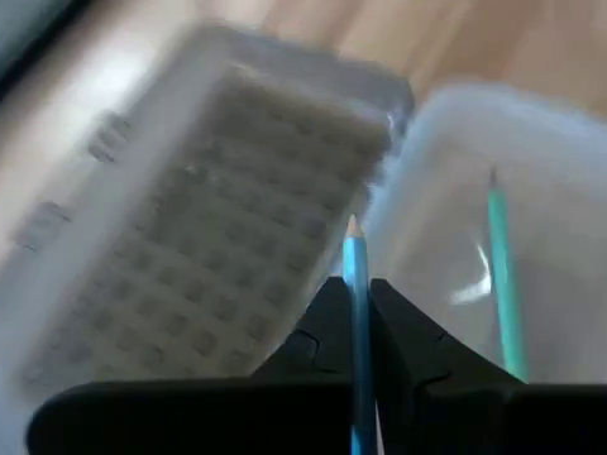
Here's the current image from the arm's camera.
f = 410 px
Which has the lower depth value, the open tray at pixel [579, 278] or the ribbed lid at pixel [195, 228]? open tray
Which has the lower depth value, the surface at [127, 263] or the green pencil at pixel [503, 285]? green pencil at pixel [503, 285]
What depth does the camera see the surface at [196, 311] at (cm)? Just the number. 19
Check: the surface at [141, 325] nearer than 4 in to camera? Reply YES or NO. NO
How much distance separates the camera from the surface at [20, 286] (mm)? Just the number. 197
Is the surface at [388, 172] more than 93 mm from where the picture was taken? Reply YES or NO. YES
